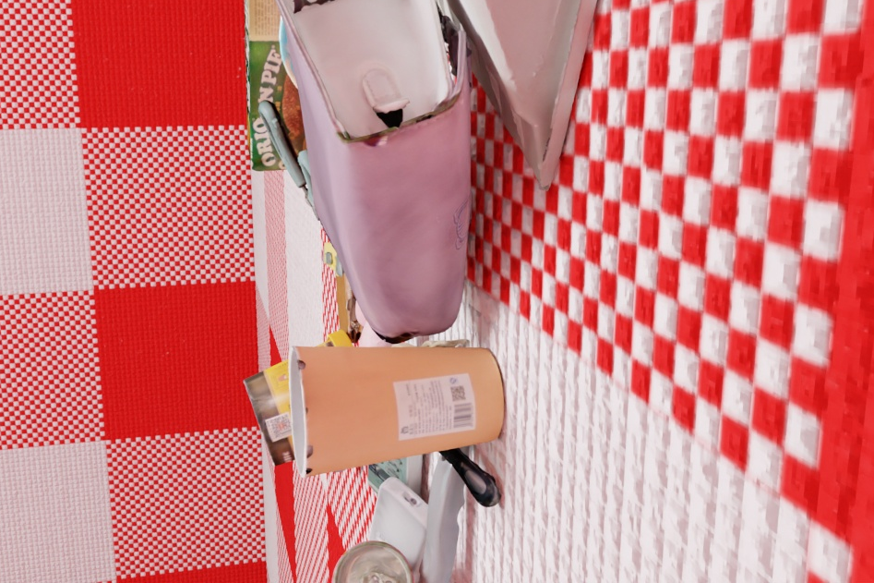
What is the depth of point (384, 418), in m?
0.479
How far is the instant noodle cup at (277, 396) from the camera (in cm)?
86.6
